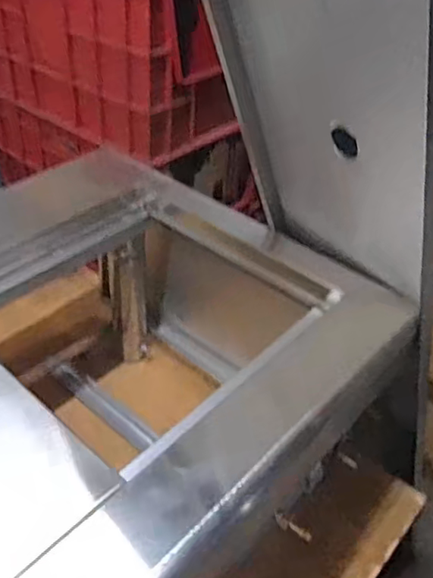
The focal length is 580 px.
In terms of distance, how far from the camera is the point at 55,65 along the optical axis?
104.7cm

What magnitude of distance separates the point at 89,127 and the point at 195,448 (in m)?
0.672

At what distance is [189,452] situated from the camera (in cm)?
68.0

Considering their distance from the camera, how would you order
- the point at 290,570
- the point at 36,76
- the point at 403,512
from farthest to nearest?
the point at 36,76
the point at 403,512
the point at 290,570

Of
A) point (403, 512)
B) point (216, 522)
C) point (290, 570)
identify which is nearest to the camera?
point (216, 522)

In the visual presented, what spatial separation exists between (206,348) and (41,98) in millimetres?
627

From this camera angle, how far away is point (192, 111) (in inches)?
39.15

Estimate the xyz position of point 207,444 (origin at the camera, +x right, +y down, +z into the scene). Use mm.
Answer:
(-12, 180, 676)

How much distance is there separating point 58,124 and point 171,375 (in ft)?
1.912

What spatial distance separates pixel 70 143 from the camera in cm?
114.4

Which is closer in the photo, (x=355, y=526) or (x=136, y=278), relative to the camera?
(x=355, y=526)

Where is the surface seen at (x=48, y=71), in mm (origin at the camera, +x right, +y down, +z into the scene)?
(-319, -410, 1064)

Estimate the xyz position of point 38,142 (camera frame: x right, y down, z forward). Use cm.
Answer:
(-38.4, -31.4, 121.2)

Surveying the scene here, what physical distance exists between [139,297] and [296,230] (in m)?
0.278

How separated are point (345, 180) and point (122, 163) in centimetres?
32.8

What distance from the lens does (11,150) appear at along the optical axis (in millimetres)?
1294

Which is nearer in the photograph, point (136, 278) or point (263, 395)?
point (263, 395)

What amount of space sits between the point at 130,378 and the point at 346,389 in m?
0.426

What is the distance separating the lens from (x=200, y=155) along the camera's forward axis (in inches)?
42.86

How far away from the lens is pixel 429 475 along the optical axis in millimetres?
1555

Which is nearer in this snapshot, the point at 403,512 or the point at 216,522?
the point at 216,522

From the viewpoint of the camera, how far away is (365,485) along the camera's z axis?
740 millimetres

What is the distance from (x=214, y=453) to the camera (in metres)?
0.672
